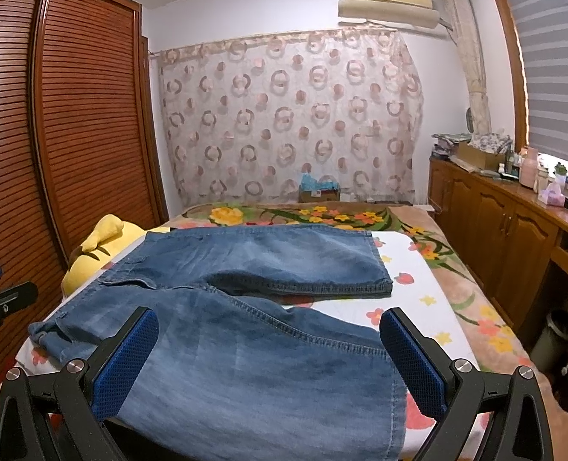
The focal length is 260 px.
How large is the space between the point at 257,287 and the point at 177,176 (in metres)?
2.233

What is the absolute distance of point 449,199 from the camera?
1655mm

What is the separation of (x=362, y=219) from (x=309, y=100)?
46.98 inches

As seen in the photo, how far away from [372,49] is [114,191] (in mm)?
2045

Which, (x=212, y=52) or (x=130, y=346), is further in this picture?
(x=212, y=52)

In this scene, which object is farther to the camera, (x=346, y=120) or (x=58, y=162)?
(x=346, y=120)

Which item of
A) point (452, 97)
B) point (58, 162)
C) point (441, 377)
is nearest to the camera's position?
point (441, 377)

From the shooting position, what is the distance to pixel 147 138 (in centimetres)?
131.6

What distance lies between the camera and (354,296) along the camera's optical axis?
26.7 cm

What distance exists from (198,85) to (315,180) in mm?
1266

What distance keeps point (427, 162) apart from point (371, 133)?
1.720ft

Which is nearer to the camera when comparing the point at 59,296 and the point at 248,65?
the point at 59,296

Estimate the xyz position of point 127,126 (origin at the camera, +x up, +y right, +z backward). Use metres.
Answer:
(0.538, -0.790, -1.135)

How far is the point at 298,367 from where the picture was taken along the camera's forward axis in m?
0.185

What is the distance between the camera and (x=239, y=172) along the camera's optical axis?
2175 millimetres

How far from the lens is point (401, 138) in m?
1.895

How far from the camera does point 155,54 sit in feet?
5.934

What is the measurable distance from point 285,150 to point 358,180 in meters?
0.623

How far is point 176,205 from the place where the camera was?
2.359 meters

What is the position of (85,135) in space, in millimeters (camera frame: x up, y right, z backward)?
(411, -831, -859)

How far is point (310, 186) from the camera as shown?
6.701 ft

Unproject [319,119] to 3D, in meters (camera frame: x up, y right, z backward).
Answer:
(0.863, 0.287, -1.967)

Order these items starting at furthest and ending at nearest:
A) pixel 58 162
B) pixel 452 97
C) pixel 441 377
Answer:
pixel 452 97 → pixel 58 162 → pixel 441 377
